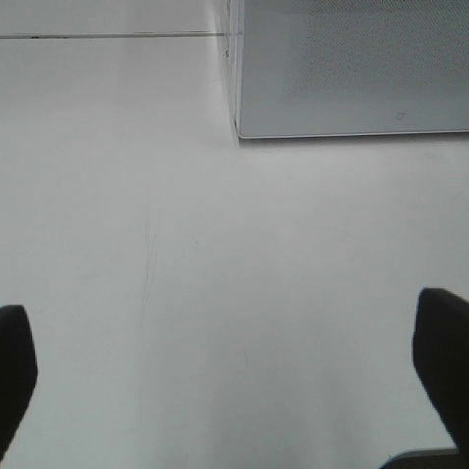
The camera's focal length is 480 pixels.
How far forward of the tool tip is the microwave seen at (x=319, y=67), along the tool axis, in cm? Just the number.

37.6

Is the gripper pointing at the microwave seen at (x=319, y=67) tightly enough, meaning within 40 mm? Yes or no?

no

